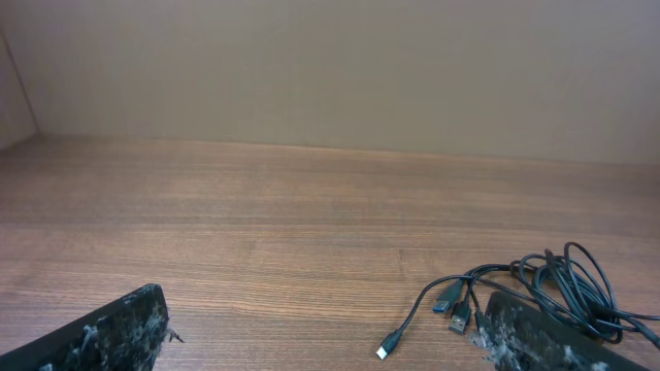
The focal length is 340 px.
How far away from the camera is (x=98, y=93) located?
583 millimetres

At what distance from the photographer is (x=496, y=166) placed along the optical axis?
59.0 cm

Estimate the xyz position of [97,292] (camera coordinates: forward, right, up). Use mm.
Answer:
(305, -215, -97)

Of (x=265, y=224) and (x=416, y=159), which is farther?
(x=416, y=159)

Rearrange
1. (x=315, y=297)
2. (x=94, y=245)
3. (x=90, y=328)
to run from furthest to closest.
1. (x=94, y=245)
2. (x=315, y=297)
3. (x=90, y=328)

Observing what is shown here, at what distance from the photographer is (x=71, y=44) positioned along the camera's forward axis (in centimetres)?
54.3

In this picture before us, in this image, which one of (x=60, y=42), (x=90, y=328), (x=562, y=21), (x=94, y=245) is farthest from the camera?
(x=60, y=42)

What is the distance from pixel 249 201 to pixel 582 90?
576 millimetres

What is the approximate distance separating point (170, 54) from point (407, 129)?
423 millimetres

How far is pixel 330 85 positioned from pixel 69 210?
0.412 meters

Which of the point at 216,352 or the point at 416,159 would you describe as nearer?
the point at 216,352

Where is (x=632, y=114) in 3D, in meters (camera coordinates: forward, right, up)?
(0.580, 0.529, 0.126)

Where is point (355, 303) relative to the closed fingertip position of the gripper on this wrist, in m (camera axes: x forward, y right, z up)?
(0.215, 0.024, -0.075)

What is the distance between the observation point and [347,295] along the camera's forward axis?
31.9 centimetres

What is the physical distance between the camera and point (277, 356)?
262 millimetres

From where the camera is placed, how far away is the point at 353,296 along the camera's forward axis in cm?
31.8

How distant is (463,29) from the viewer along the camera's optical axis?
1.694 feet

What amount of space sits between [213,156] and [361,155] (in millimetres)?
255

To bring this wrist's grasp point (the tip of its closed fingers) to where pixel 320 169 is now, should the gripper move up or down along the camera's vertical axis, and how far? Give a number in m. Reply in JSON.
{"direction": "up", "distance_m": 0.061}

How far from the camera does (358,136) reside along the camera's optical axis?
61.4cm

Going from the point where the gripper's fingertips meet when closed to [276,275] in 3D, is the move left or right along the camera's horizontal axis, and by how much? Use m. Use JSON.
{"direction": "left", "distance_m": 0.053}

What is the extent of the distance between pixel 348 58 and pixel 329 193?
23.0cm

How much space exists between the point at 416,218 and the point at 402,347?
19.2 cm

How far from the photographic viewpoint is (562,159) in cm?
62.7

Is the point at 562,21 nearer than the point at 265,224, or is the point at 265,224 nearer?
the point at 265,224

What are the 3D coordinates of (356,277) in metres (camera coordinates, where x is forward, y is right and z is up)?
(0.339, 0.026, -0.093)

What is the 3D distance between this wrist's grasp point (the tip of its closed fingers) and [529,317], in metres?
0.051
